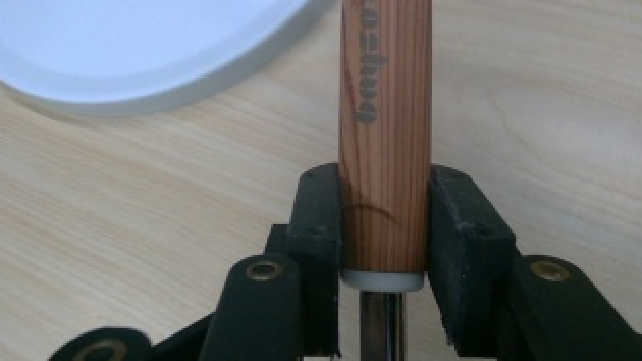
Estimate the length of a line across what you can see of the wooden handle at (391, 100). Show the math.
Real size ≈ 1.7 cm
Edge pixels: (341, 100), (429, 100)
Size in the image = 429 − 341 = 88 px
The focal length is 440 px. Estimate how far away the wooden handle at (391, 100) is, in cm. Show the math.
Depth = focal length × real size ÷ size in the image = 440 × 1.7 ÷ 88 = 8.5 cm
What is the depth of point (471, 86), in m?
0.159
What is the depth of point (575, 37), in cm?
15.6
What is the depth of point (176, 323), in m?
0.154
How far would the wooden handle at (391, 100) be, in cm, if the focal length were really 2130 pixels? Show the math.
Depth = focal length × real size ÷ size in the image = 2130 × 1.7 ÷ 88 = 41.1 cm
